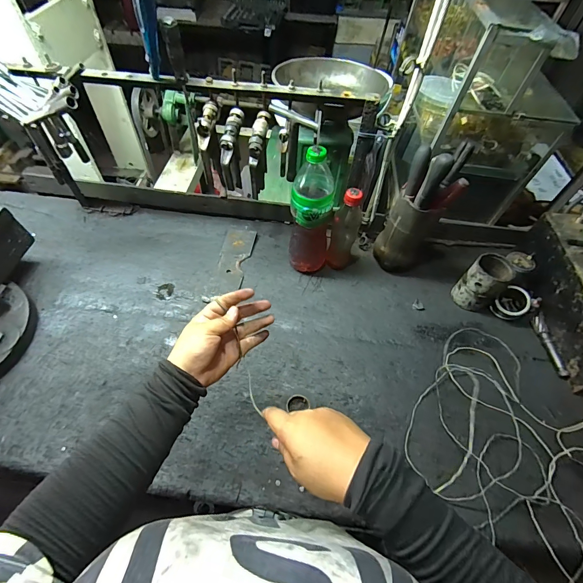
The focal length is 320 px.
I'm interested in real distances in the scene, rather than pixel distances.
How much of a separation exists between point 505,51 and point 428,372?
683mm

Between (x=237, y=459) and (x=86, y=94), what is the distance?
1165mm

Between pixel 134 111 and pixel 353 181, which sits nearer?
pixel 353 181

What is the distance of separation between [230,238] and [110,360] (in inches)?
14.07

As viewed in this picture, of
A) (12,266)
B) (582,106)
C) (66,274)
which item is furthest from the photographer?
(582,106)

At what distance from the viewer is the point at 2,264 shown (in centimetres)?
58.3

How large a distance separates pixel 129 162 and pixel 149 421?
1189 millimetres

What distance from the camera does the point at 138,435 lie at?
32.5cm

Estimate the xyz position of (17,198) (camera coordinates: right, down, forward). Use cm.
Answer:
(-70.3, -23.9, 80.0)

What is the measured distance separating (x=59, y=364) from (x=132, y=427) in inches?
14.09

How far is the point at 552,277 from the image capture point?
66.1cm

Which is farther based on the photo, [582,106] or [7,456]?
[582,106]

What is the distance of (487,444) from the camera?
53.2cm

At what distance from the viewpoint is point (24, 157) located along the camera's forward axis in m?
1.03

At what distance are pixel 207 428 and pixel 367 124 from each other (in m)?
0.58

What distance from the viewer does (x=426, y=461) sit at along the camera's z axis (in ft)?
1.71

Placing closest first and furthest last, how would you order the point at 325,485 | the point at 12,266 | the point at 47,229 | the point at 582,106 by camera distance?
the point at 325,485 < the point at 12,266 < the point at 47,229 < the point at 582,106

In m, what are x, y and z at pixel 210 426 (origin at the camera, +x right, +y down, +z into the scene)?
(-0.136, 0.226, 0.541)

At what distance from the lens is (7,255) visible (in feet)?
1.96

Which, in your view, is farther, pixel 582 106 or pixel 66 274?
pixel 582 106

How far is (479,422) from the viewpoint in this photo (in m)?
0.56

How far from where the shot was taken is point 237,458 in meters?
0.52

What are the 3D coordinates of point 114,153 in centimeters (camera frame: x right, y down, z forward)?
(-66.7, -52.1, 118.4)
